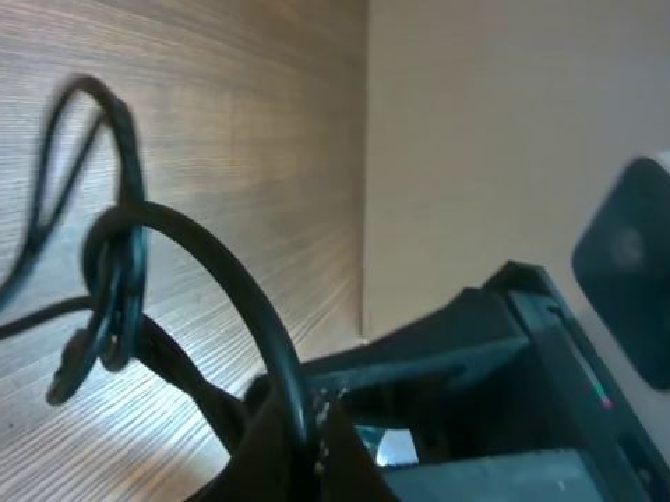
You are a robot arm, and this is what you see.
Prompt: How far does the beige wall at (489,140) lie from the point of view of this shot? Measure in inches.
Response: 32.1 inches.

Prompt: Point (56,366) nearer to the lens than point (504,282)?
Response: No.

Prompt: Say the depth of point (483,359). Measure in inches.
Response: 5.2 inches.

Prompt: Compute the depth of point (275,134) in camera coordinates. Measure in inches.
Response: 21.8 inches.

